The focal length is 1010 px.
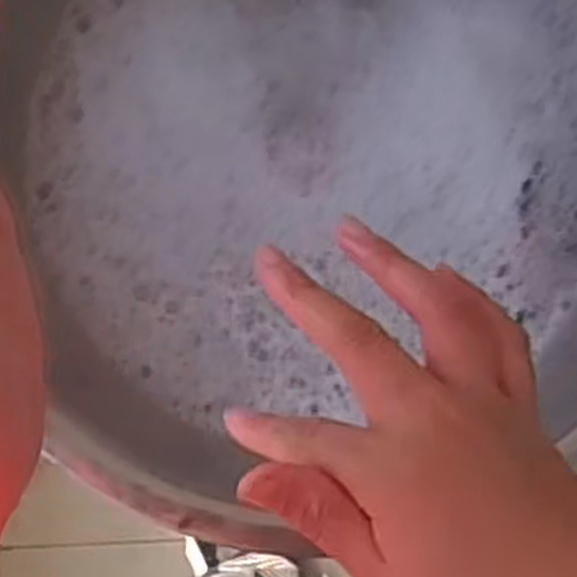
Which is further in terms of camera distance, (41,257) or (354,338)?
(41,257)

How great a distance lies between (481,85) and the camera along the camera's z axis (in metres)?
0.81

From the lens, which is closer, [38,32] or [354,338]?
[354,338]

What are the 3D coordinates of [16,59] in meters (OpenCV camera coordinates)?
(-0.213, -0.179, 0.798)

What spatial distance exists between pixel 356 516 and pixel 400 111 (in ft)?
1.79

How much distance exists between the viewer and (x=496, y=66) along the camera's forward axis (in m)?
0.81

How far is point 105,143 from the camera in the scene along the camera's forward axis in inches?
31.35

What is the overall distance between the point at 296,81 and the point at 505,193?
0.19 m

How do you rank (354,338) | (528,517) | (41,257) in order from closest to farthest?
1. (528,517)
2. (354,338)
3. (41,257)

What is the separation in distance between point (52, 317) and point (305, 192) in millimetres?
221

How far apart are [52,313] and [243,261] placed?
0.15 meters

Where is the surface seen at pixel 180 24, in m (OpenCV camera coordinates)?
(-0.084, -0.206, 0.801)

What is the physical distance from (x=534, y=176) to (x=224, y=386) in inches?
11.73

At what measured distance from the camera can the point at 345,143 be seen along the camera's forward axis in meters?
0.81

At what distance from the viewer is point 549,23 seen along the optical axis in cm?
81.9

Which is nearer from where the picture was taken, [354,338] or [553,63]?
[354,338]

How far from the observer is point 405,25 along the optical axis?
82.1 centimetres

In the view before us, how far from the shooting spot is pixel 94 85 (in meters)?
0.80

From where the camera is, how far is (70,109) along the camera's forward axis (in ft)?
2.62

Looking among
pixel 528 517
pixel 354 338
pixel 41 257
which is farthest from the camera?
pixel 41 257

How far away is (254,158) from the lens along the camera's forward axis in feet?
2.62

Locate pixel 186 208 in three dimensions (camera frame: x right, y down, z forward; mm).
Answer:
(-80, -62, 793)

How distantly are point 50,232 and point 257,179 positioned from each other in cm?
16.6
